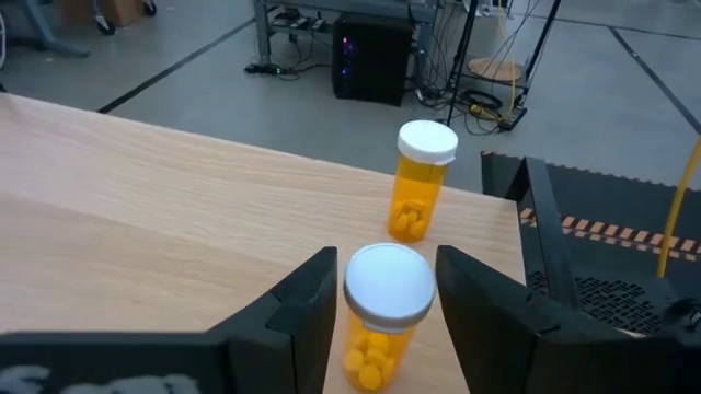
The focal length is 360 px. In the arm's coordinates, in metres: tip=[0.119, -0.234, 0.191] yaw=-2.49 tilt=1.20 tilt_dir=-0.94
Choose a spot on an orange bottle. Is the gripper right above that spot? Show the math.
Orange bottle: pixel (383, 312)
Going straight down, the gripper lands at: (370, 344)
Error right in the image: about -0.003 m
Error up in the image: about -0.024 m, ignoring height (the point only appears above the landing spot because of the viewpoint)
Image right, in the arm's axes = (cos(yaw), sin(yaw)) = (cos(-2.49), sin(-2.49)) = (-0.795, -0.606)
Image up, in the arm's axes = (-sin(yaw), cos(yaw)) = (0.606, -0.795)
Move = error right * image right + error up * image up = -0.003 * (-0.795, -0.606) + (-0.024) * (0.606, -0.795) = (-0.012, 0.021) m
New position = tip + move = (0.119, -0.234) + (-0.012, 0.021) = (0.107, -0.213) m
Distance to move = sqrt((-0.012)^2 + 0.021^2) = 0.024 m
Lined up (within 0.02 m)? 0.024 >= 0.02, so no
